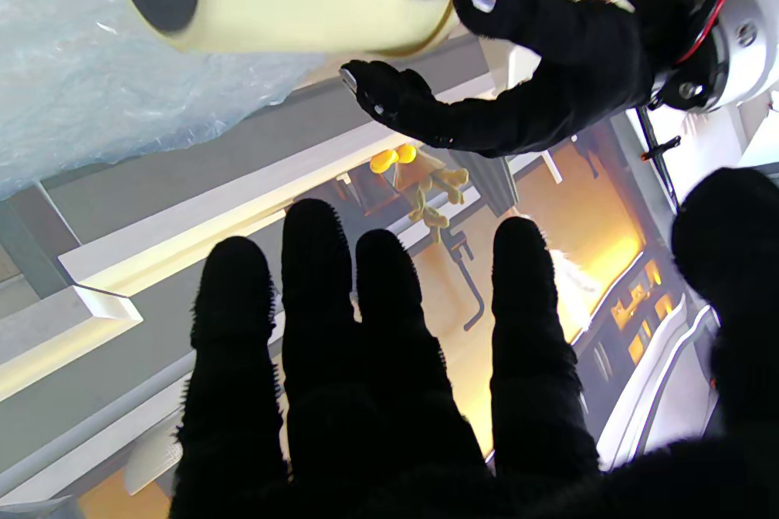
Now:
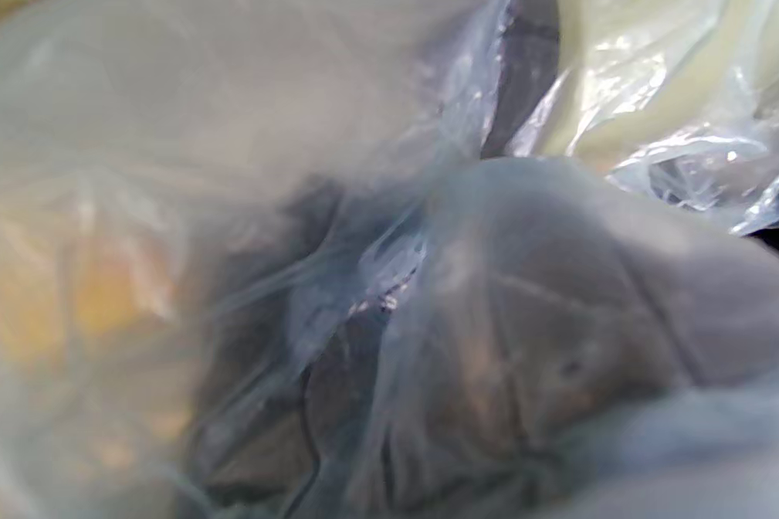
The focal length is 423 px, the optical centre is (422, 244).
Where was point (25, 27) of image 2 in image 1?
out of view
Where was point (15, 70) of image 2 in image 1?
out of view
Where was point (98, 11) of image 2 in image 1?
out of view
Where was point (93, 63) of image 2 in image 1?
out of view
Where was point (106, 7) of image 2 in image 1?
out of view
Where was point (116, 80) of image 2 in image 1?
out of view
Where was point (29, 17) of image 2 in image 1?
out of view
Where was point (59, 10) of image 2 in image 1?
out of view
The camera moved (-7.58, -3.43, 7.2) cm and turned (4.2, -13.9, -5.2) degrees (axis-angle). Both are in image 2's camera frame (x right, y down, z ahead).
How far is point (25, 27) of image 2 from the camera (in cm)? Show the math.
In image 1: out of view, so can't triangulate
Depth: about 7.7 cm
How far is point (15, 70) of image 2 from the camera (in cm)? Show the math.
In image 1: out of view, so can't triangulate
Depth: about 7.7 cm
